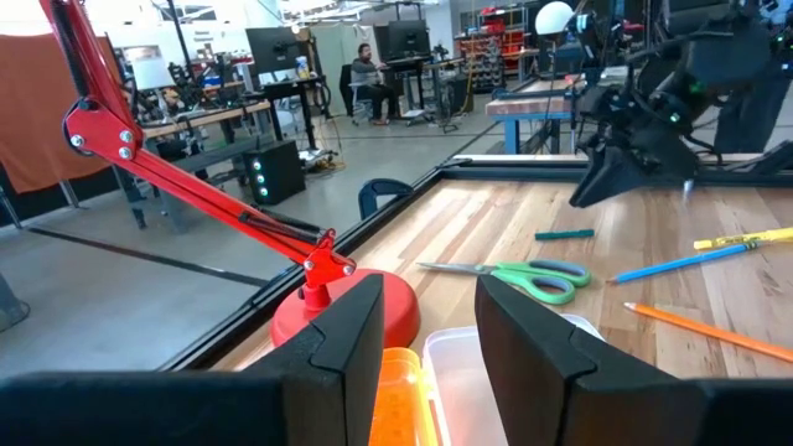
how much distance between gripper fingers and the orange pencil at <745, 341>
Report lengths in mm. 352 mm
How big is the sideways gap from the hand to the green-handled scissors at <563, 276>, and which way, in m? 0.165 m to the right
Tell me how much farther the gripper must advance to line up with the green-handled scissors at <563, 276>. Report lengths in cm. 29.0 cm
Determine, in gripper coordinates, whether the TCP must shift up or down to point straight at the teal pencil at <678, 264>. down
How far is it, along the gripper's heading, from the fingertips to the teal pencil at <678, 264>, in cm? 29.8 cm
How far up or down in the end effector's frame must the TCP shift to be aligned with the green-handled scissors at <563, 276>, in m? 0.142 m down
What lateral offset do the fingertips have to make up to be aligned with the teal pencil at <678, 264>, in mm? 294 mm to the right
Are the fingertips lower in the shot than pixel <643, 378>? no
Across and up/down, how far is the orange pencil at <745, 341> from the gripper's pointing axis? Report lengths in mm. 270 mm to the right / 142 mm down
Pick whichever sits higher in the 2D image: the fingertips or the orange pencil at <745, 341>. the fingertips
